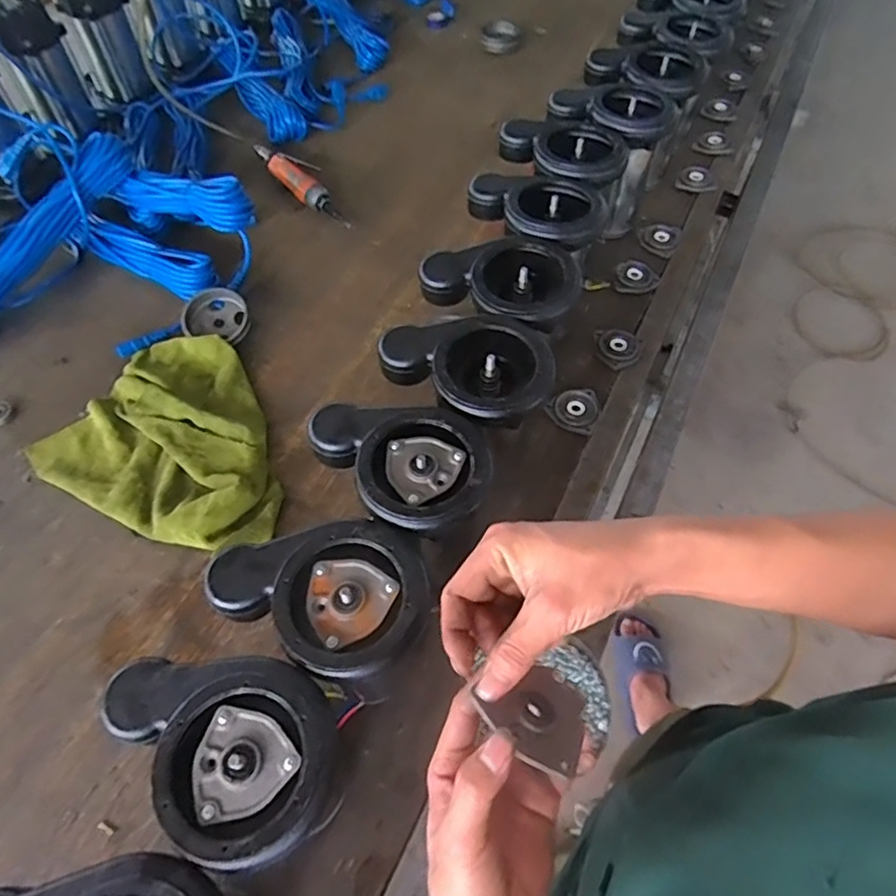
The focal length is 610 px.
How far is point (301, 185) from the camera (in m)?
0.99
